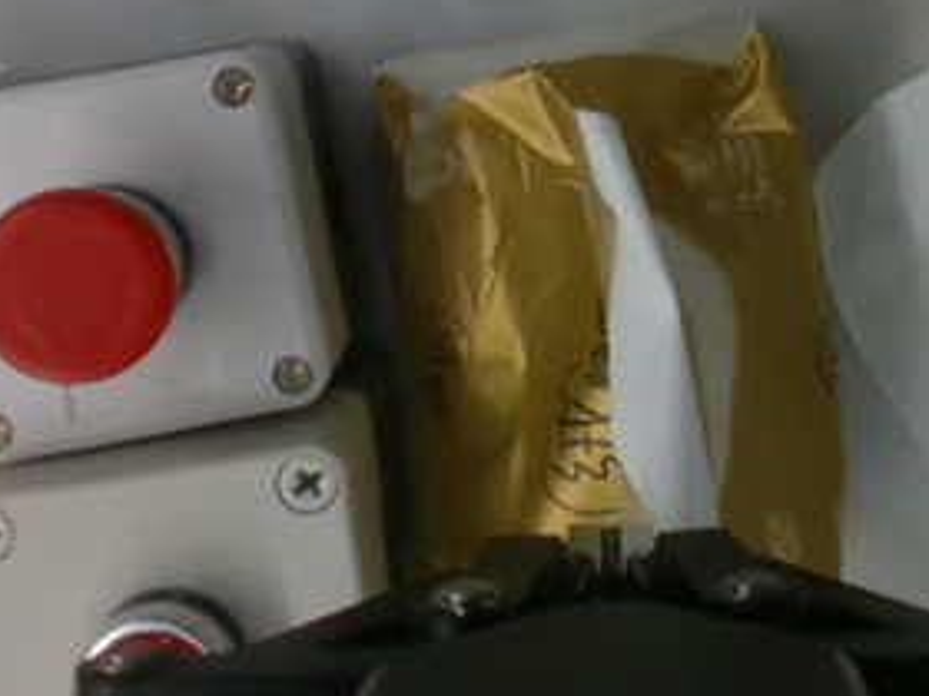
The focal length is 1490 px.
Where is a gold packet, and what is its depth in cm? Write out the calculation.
Location: (519, 472)
Endpoints: (406, 333), (822, 292)
Size in pixels = sqrt((822 - 406)^2 + (333 - 292)^2) = 418 px
Actual size: about 9.2 cm
Depth = focal length * actual size / size in pixels = 1490 * 9.2 / 418 = 32.8 cm
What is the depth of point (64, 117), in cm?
28.4
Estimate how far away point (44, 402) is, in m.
0.288
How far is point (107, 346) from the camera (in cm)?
26.0
